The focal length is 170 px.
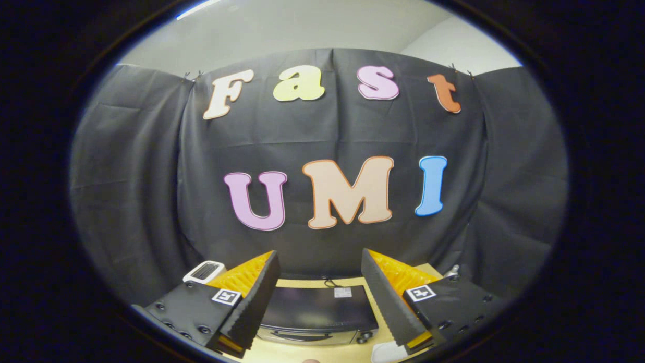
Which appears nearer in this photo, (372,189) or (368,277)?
(368,277)

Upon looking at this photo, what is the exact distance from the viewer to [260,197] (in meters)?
0.658

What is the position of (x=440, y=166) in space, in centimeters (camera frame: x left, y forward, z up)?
(-52.8, 63.4, 8.1)

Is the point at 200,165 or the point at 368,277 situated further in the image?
the point at 200,165

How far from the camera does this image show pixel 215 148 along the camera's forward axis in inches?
25.70

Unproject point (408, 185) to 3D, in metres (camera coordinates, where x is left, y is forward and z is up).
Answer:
(-0.352, 0.643, -0.019)

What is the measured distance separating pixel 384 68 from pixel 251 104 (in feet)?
2.144

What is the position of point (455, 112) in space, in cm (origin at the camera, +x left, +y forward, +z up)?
(-68.8, 60.8, 41.5)

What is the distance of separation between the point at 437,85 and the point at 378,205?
31.09 inches

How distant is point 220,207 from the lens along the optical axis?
2.192 feet

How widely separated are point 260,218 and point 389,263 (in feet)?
2.122

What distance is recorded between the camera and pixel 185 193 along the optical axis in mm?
665

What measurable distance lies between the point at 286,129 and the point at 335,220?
458mm

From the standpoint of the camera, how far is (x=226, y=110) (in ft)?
2.116

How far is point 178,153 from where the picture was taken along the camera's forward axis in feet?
2.104

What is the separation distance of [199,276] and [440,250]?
1.120m

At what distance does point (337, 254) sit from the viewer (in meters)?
0.670

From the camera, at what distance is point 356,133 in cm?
63.2

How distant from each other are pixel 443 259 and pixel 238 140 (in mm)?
1267

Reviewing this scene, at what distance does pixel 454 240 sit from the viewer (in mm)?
673
